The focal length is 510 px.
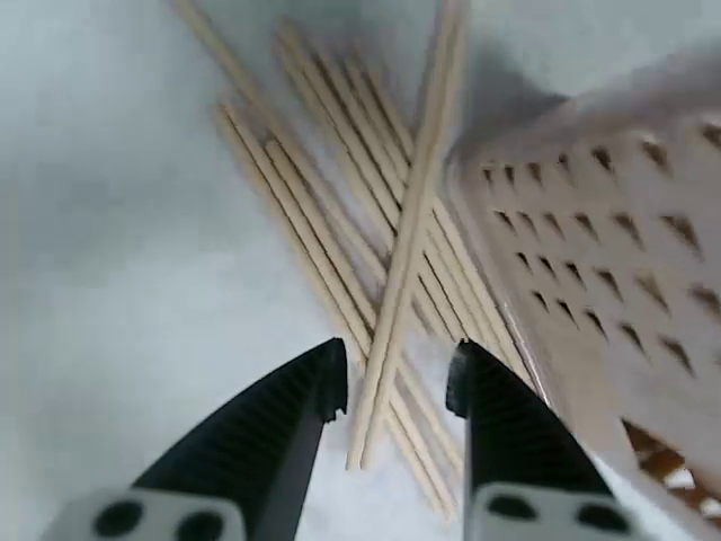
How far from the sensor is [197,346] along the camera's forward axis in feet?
0.702

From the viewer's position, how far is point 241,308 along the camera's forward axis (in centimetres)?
21.7

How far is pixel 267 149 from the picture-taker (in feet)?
0.663

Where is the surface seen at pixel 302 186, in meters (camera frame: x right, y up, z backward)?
(-0.021, 0.031, -0.207)

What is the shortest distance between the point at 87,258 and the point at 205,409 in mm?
77

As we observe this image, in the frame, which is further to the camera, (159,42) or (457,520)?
(457,520)

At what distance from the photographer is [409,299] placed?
0.737 ft

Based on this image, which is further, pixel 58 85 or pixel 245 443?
pixel 58 85

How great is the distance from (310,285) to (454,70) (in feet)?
0.359

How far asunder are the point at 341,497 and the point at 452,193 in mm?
151

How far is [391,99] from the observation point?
0.212m

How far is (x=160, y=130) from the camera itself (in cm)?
19.5

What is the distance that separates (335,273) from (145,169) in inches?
3.32

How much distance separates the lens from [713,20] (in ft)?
0.808

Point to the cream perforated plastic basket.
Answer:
(597, 258)

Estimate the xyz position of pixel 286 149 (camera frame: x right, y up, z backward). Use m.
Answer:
(-0.027, 0.045, -0.204)

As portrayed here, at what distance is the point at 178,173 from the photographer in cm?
19.9
